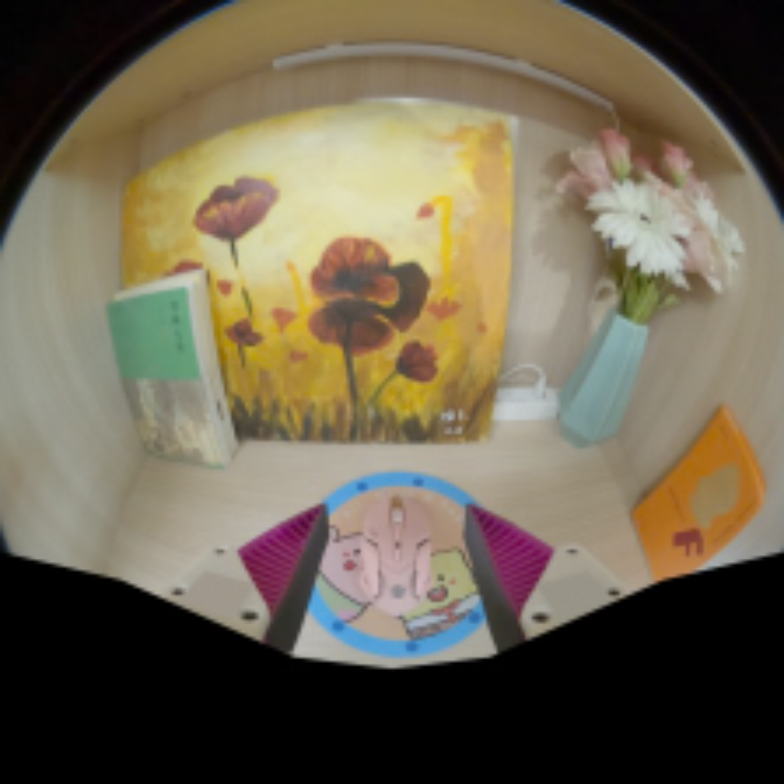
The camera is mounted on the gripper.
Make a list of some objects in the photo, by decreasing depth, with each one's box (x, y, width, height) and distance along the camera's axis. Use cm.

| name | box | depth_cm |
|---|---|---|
| white power strip | [494, 364, 66, 56] | 41.3 |
| light blue vase | [560, 312, 88, 136] | 31.7 |
| yellow poppy painting | [122, 102, 392, 342] | 28.0 |
| green book | [108, 270, 130, 196] | 26.6 |
| round blue cartoon coaster | [308, 472, 178, 186] | 22.9 |

